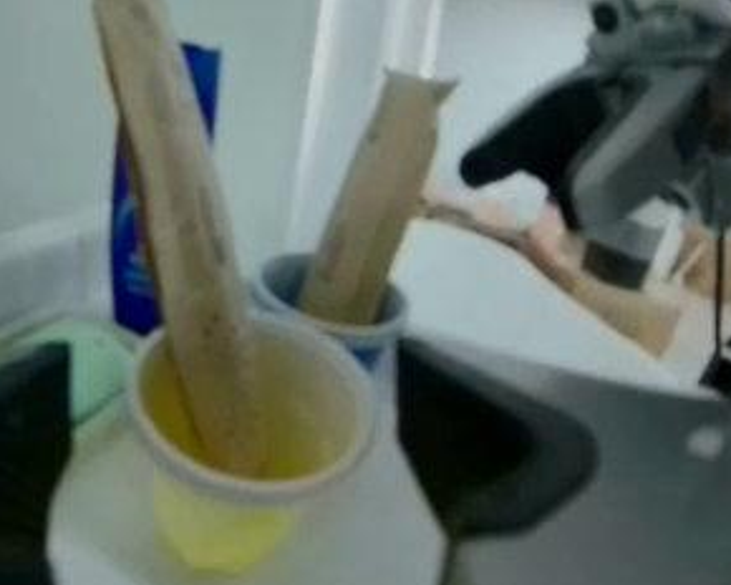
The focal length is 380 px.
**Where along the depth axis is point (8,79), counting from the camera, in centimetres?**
About 19.8 centimetres.

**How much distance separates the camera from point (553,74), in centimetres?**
About 325.3 centimetres.

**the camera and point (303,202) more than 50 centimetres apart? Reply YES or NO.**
YES.

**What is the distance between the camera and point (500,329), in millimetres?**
About 922 millimetres.

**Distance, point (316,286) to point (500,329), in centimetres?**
About 78.8 centimetres.

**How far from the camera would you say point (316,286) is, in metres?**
About 0.211 metres.

